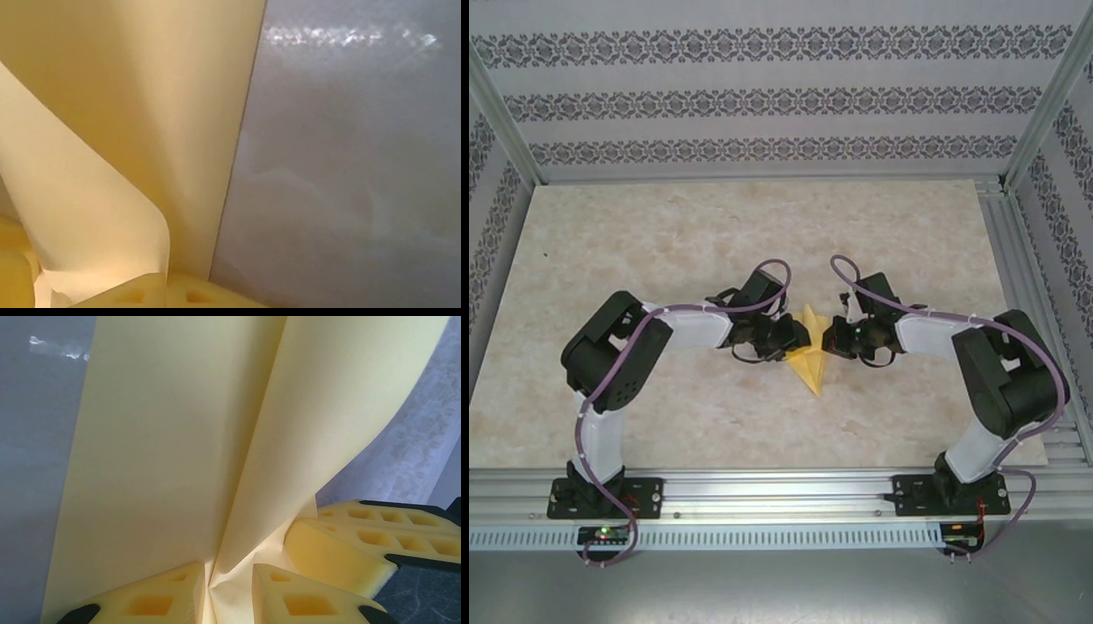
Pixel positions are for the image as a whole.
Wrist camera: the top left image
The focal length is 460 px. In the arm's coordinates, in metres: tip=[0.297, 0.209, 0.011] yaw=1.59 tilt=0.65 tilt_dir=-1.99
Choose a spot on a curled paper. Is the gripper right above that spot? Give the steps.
Curled paper: at (107, 48)
Spot straight below the gripper: (181, 286)
Gap right in the image ≈ -0.013 m
Gap up in the image ≈ 0.049 m
Image right, in the arm's axes = (cos(yaw), sin(yaw)) = (cos(1.59), sin(1.59)) = (-0.019, 1.000)
Image up, in the arm's axes = (-sin(yaw), cos(yaw)) = (-1.000, -0.019)
Move = gap right * image right + gap up * image up = -0.013 * (-0.019, 1.000) + 0.049 * (-1.000, -0.019) = (-0.049, -0.014) m
Target = tip + move = (0.297, 0.209) + (-0.049, -0.014) = (0.248, 0.195) m
Distance to move = sqrt((-0.049)^2 + (-0.014)^2) = 0.051 m
Lined up (within 0.02 m)? 0.051 >= 0.02, so no
